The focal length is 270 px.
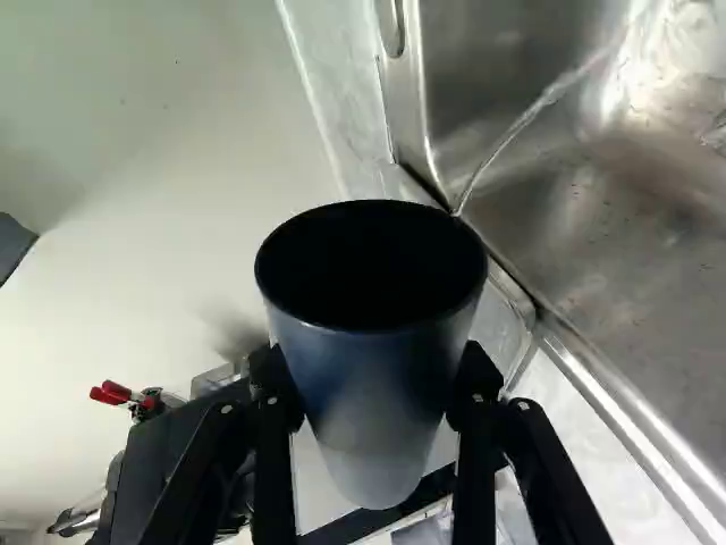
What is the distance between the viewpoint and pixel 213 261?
1.606 feet

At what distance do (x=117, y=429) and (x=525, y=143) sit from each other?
44.68 inches

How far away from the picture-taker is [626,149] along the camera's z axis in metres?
0.269

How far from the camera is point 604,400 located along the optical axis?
0.637 ft

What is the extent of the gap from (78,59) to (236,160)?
0.584 feet

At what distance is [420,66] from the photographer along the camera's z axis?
25.3 cm

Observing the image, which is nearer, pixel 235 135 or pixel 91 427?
pixel 235 135

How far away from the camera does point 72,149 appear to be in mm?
318

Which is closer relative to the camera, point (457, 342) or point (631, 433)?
point (457, 342)

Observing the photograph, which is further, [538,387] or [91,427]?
[91,427]

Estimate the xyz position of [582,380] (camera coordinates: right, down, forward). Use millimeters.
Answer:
(163, 74, 209)

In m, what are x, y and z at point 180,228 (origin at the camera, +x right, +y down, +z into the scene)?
(-0.308, -0.091, 0.430)

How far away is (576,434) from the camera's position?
24.6 centimetres

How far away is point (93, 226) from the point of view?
0.384 m

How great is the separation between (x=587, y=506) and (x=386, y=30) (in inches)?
14.73

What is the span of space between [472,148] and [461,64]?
0.263 ft

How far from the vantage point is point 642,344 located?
0.177 m
